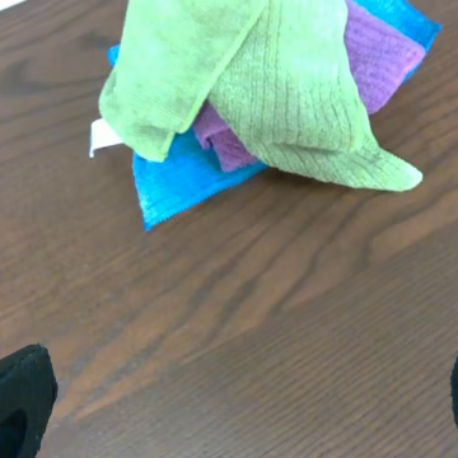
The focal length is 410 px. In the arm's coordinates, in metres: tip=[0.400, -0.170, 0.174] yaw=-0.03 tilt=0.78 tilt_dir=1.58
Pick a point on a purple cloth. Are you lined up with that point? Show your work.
Purple cloth: pixel (384, 52)
Going straight down, the gripper lands at: (258, 377)
Error right in the picture: about 0.094 m
Error up in the picture: about 0.225 m
Picture right, in the arm's axes = (cos(yaw), sin(yaw)) = (cos(-0.03), sin(-0.03)) = (1.000, -0.030)
Picture up, in the arm's axes = (-sin(yaw), cos(yaw)) = (0.030, 1.000)
Move = error right * picture right + error up * picture up = 0.094 * (1.000, -0.030) + 0.225 * (0.030, 1.000) = (0.101, 0.222) m
Goal = tip + move = (0.400, -0.170) + (0.101, 0.222) = (0.501, 0.052) m
Distance to move = sqrt(0.101^2 + 0.222^2) = 0.244 m
Lined up (within 0.02 m)? 0.244 >= 0.02, so no
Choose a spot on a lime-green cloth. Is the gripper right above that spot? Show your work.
Lime-green cloth: pixel (183, 33)
Going straight down, the gripper lands at: (258, 377)
Error right in the picture: about -0.045 m
Error up in the picture: about 0.203 m
Picture right, in the arm's axes = (cos(yaw), sin(yaw)) = (cos(-0.03), sin(-0.03)) = (1.000, -0.030)
Picture up, in the arm's axes = (-sin(yaw), cos(yaw)) = (0.030, 1.000)
Move = error right * picture right + error up * picture up = -0.045 * (1.000, -0.030) + 0.203 * (0.030, 1.000) = (-0.039, 0.204) m
Goal = tip + move = (0.400, -0.170) + (-0.039, 0.204) = (0.361, 0.034) m
Distance to move = sqrt((-0.039)^2 + 0.204^2) = 0.208 m
Lined up (within 0.02 m)? 0.208 >= 0.02, so no
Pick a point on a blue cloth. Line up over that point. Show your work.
Blue cloth: pixel (178, 182)
Going straight down, the gripper lands at: (258, 377)
Error right in the picture: about -0.055 m
Error up in the picture: about 0.128 m
Picture right, in the arm's axes = (cos(yaw), sin(yaw)) = (cos(-0.03), sin(-0.03)) = (1.000, -0.030)
Picture up, in the arm's axes = (-sin(yaw), cos(yaw)) = (0.030, 1.000)
Move = error right * picture right + error up * picture up = -0.055 * (1.000, -0.030) + 0.128 * (0.030, 1.000) = (-0.051, 0.130) m
Goal = tip + move = (0.400, -0.170) + (-0.051, 0.130) = (0.349, -0.040) m
Distance to move = sqrt((-0.051)^2 + 0.130^2) = 0.140 m
Lined up to begin with (within 0.02 m)? 0.140 >= 0.02, so no
